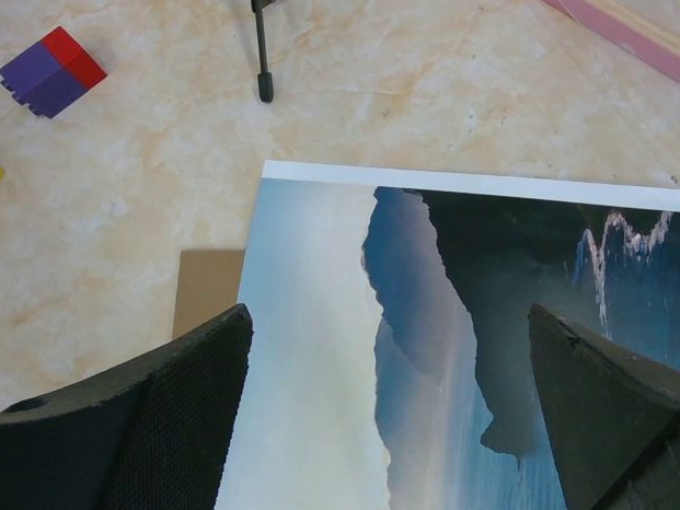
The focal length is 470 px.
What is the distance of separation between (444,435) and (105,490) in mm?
263

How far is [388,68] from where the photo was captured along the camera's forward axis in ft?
1.24

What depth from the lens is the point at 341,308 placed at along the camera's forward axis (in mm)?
332

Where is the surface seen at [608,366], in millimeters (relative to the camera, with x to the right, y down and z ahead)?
(54, 23, 90)

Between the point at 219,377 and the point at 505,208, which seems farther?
the point at 505,208

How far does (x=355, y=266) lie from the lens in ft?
1.11

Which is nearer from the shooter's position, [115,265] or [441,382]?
[441,382]

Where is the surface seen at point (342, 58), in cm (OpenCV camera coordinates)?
(0.3, -16.0, 38.6)

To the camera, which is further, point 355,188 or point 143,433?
point 355,188

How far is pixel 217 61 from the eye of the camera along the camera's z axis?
399mm

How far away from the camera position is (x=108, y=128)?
396mm

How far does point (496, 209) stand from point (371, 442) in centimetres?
18.4

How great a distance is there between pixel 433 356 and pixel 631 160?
21.1cm

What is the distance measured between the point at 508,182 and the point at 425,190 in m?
0.06

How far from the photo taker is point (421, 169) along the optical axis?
35.4 centimetres

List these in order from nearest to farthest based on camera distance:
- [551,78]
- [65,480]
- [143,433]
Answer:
[65,480]
[143,433]
[551,78]

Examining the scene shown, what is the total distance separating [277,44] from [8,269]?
0.27m

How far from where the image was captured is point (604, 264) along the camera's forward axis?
0.32 m

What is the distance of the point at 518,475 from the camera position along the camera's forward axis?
11.48 inches

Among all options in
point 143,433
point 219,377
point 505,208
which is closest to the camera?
point 143,433

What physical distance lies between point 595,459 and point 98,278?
0.36m

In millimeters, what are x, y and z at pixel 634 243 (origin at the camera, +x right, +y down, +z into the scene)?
(210, -8, 316)

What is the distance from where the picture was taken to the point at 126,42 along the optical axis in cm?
41.4
